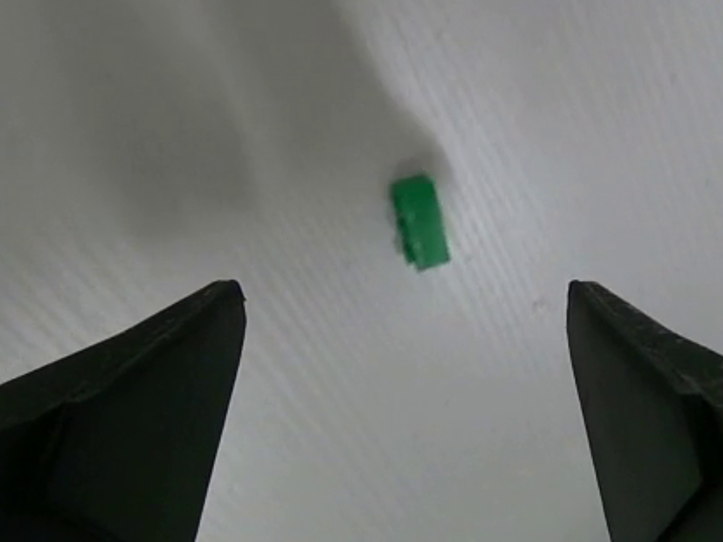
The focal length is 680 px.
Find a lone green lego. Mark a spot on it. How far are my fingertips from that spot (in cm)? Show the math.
Where the fingertips would meet: at (400, 295), depth ≈ 14.9 cm
Lone green lego: at (419, 223), depth ≈ 17.7 cm
Forward = object depth − fingertip depth = 17.7 − 14.9 = 2.8 cm
Right of the fingertips ≈ 0.4 cm
Down from the fingertips ≈ -1.6 cm
Straight-line distance = √(forward² + right² + down²) = √(2.8² + 0.4² + (-1.6)²) = 3.2 cm
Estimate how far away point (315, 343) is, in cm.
18.9
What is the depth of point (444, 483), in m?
0.222
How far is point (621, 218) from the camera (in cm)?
20.4
